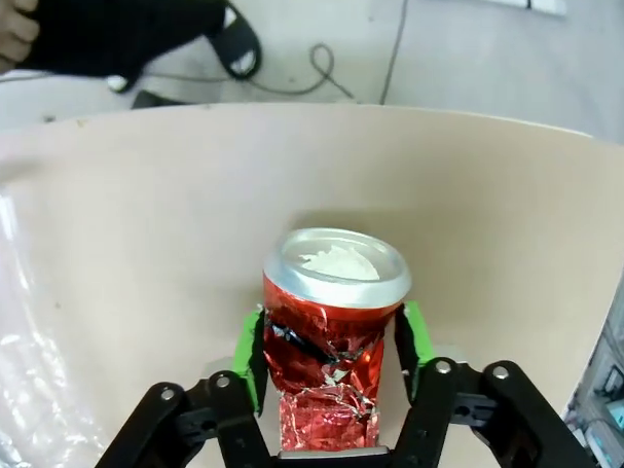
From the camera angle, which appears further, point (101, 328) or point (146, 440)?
point (101, 328)

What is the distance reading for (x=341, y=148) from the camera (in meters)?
0.137

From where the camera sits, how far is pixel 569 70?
0.860 metres

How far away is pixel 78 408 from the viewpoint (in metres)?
0.199

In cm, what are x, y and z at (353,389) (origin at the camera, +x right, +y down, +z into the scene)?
(1.4, 5.5, 12.4)

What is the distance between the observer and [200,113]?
0.135 meters

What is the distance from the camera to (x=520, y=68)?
0.865 metres

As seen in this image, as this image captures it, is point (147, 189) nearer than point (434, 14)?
Yes

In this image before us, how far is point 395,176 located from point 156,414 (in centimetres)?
11.5

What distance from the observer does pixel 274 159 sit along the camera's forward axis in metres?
0.140

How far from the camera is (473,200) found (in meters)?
0.141

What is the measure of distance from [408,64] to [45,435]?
39.32 inches

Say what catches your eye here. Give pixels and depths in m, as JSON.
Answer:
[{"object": "red can", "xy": [333, 296], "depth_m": 0.113}]

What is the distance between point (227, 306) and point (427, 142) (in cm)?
10.9

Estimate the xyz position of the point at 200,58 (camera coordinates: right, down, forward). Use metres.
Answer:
(-0.287, -0.454, 0.864)

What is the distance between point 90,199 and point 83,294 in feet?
0.174

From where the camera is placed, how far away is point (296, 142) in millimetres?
137

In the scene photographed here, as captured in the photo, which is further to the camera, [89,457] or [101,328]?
[89,457]
